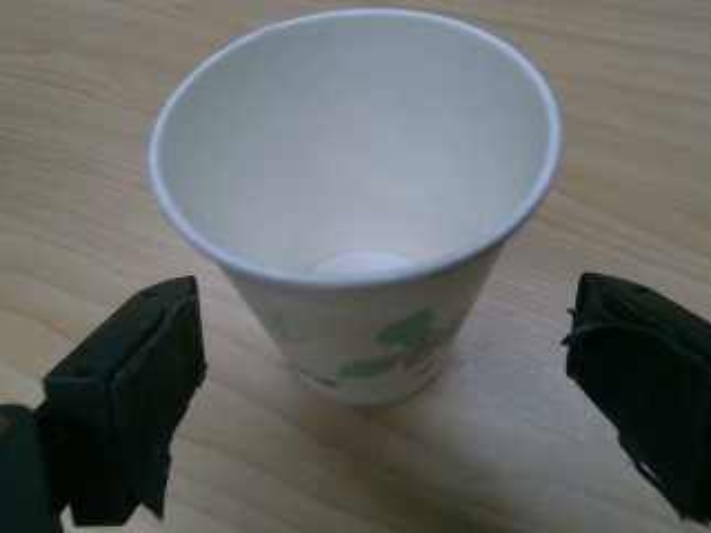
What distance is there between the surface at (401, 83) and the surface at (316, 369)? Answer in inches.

2.8 in

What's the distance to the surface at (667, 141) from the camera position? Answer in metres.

0.193 m

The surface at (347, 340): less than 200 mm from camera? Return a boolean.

True

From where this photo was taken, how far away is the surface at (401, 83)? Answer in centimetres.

11.4 cm

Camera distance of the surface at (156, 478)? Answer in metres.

0.074 m

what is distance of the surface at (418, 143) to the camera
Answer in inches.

4.8 in

